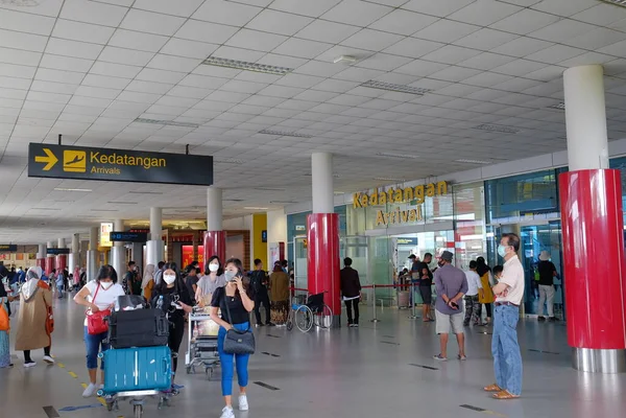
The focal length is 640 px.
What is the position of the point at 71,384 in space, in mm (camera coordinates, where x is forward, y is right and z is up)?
(7988, -3016, -2182)

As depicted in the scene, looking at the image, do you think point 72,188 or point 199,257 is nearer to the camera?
point 72,188

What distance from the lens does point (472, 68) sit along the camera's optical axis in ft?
28.7

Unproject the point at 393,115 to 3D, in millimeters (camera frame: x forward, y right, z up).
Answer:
(11273, 1425, 1646)

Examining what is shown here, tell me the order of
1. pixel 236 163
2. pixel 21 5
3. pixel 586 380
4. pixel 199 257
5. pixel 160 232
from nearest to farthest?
pixel 21 5
pixel 586 380
pixel 236 163
pixel 160 232
pixel 199 257

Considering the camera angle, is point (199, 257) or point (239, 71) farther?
point (199, 257)

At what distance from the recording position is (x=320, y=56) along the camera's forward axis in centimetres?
809

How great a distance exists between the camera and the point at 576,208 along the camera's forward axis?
8.53 m

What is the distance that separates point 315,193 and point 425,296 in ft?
13.0

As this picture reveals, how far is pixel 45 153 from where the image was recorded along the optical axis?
1104 cm

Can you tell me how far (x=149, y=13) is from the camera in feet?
21.5

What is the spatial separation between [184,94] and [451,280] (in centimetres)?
485

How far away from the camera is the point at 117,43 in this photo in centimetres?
738

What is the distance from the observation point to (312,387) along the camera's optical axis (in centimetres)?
745

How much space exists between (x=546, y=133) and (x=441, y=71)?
5.33 metres

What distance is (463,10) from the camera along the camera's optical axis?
673cm

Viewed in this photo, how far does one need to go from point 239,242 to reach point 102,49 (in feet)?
87.8

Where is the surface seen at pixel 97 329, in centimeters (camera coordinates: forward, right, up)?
(701, -236, -132)

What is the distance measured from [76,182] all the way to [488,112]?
1245cm

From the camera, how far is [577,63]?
28.2 feet

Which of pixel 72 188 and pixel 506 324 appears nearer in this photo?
pixel 506 324

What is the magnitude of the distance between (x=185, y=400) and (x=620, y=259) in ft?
19.0

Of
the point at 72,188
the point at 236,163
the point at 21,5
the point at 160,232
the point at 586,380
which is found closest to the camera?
the point at 21,5
